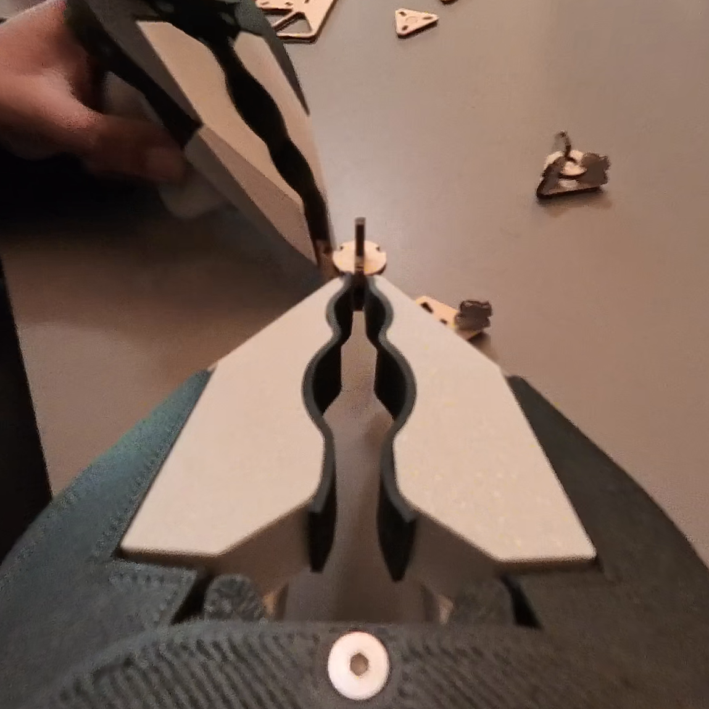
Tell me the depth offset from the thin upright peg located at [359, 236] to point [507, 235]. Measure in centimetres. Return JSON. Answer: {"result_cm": 6.5}
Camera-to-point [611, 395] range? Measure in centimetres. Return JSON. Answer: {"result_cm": 17.7}
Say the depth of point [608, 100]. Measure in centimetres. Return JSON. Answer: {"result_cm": 25.2}
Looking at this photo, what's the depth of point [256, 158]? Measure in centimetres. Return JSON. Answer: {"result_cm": 18.0}
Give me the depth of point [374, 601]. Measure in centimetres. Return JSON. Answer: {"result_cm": 15.6}
